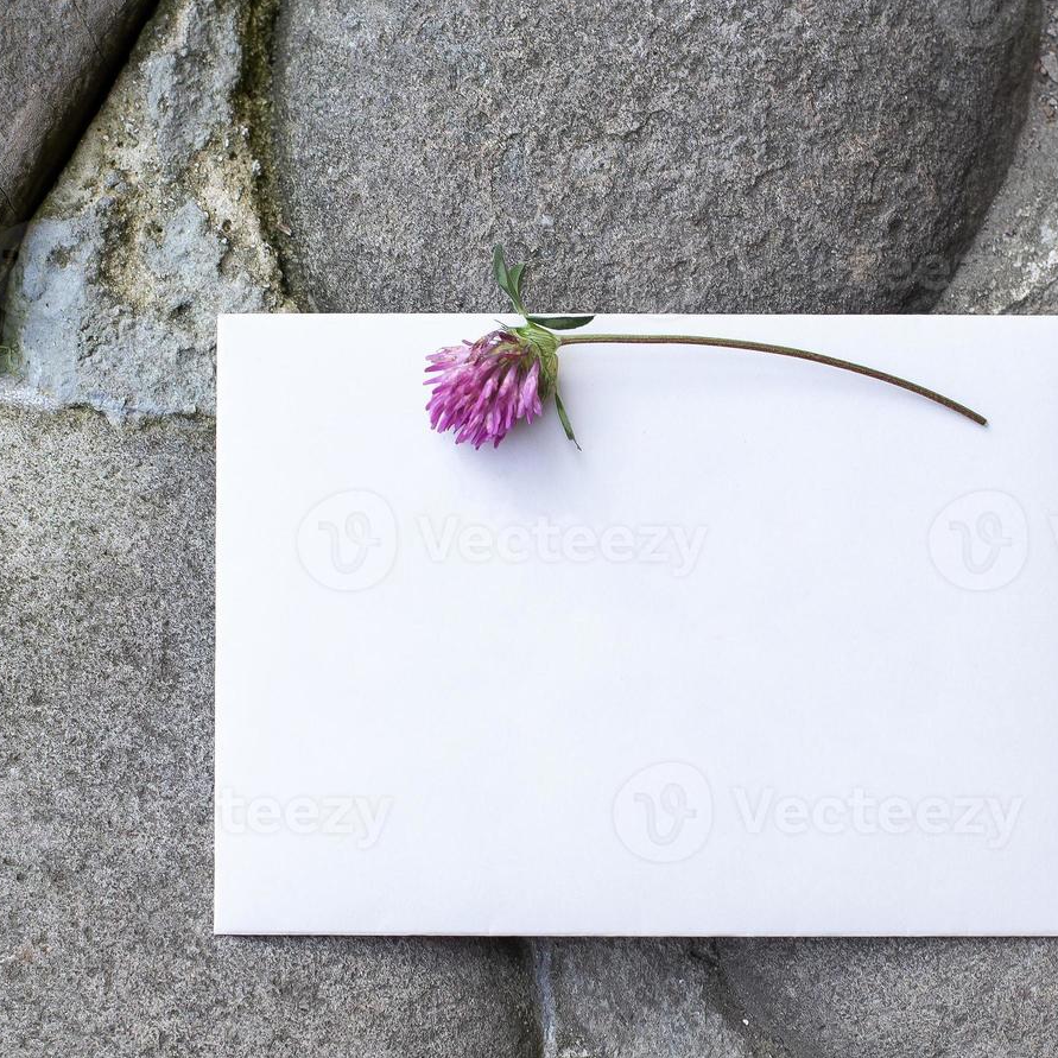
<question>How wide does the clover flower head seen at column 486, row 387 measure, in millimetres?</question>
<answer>23 millimetres</answer>
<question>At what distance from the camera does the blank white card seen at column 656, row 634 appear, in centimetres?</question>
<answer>Somewhere near 30.6 centimetres.</answer>
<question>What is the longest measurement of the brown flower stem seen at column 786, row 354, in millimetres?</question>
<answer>79 millimetres end to end.</answer>
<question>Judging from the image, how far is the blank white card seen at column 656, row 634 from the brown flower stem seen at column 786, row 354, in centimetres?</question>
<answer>The distance is about 5.7 centimetres.</answer>
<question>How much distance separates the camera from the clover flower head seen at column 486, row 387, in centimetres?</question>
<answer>Estimated at 29.1 centimetres.</answer>
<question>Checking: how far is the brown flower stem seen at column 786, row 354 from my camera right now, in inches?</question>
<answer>About 11.9 inches.</answer>
